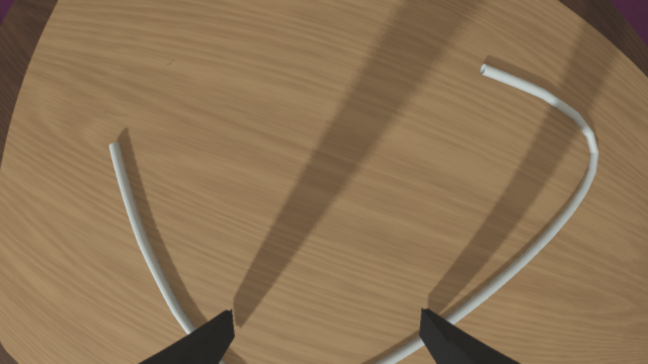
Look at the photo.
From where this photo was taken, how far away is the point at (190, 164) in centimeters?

13.2

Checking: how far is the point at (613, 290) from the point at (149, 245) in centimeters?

28.1

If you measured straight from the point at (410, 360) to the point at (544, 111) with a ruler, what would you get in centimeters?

14.7

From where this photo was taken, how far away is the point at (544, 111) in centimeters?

13.3

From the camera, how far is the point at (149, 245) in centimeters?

12.9

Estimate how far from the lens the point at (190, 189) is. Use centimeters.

13.2

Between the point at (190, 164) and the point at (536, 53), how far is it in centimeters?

18.9

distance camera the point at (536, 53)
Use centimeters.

13.3

